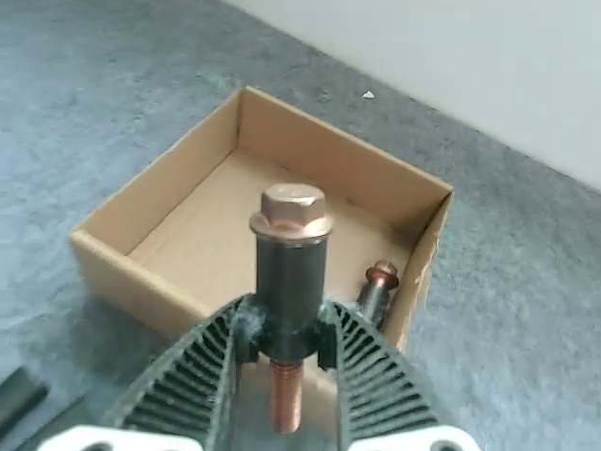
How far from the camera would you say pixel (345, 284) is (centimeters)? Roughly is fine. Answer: It's 27 centimeters away.
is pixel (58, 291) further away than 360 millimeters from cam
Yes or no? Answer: No.
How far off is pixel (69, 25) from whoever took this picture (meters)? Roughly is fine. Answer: 0.38 meters.
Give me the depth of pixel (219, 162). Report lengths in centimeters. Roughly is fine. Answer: Around 31 centimeters.
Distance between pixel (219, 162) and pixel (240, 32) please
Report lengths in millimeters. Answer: ~187 millimeters
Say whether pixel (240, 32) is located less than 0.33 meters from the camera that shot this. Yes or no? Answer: No.
